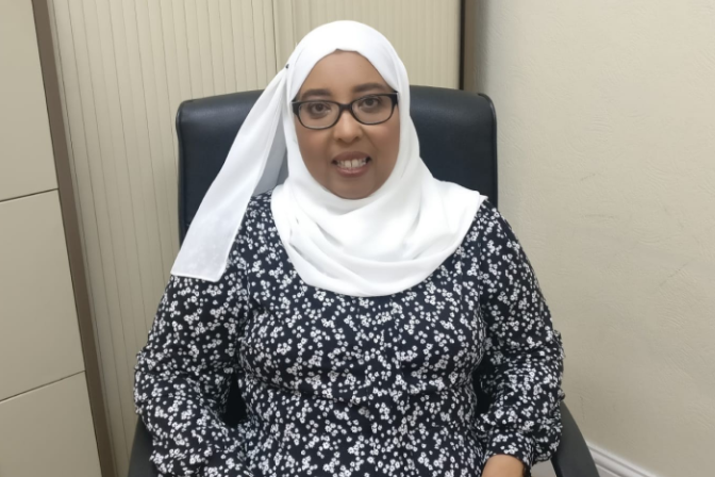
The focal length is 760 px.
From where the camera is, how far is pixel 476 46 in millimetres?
1872

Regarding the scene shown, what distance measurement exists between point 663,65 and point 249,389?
3.36 ft

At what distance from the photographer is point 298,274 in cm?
123

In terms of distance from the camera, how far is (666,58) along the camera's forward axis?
4.96 feet

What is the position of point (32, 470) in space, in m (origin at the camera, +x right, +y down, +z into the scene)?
(-0.59, 0.42, 1.36)

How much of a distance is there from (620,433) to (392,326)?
0.90 m

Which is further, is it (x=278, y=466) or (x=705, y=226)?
(x=705, y=226)

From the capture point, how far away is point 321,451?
116 centimetres

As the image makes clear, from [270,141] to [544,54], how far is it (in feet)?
2.53

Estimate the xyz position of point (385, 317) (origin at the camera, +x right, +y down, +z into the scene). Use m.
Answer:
(0.04, 0.13, 1.20)

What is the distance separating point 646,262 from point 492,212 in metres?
0.52

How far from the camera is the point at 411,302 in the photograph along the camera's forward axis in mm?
1217

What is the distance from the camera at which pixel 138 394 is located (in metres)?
1.20

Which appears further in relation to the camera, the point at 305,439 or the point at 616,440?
the point at 616,440

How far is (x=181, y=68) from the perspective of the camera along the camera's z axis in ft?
4.87

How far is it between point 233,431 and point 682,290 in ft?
3.21

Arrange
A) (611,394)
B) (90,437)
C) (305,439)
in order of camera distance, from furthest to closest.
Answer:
(611,394), (90,437), (305,439)

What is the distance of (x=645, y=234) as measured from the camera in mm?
1635

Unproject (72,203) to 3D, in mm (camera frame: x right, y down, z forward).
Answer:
(-495, -60, 1314)

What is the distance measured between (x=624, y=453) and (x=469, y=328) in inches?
32.8

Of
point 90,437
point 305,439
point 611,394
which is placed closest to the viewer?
point 305,439

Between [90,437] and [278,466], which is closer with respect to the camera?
[278,466]

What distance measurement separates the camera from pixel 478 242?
1291 millimetres
